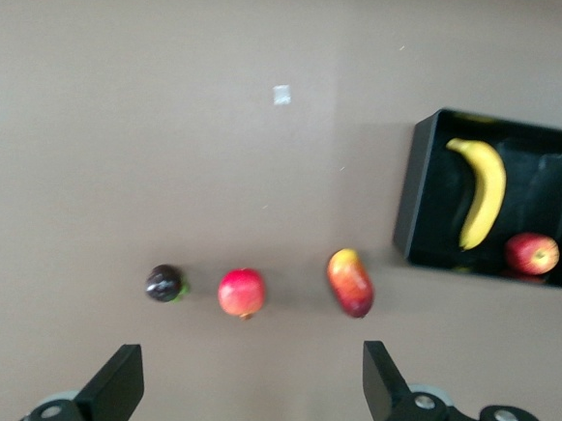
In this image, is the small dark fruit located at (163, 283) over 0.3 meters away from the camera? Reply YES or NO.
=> YES
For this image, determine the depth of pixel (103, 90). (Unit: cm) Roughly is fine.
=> It's 61 centimeters away.
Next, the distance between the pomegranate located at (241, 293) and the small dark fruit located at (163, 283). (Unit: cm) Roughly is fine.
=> ~13 centimeters
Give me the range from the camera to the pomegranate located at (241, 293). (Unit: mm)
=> Approximately 599 millimeters.
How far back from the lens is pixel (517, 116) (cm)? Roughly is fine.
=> 64 centimeters or so.
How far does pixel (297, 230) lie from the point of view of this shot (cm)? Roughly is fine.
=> Approximately 66 centimeters.
